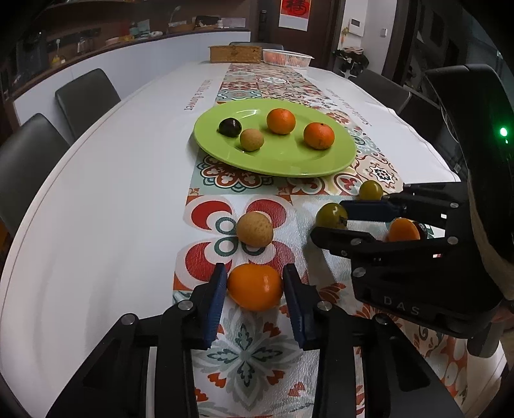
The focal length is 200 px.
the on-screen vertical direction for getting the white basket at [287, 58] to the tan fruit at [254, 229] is down
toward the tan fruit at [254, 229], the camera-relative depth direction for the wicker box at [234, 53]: closer
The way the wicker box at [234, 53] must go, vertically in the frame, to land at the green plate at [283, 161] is down.
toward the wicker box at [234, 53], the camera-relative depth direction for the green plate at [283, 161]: farther
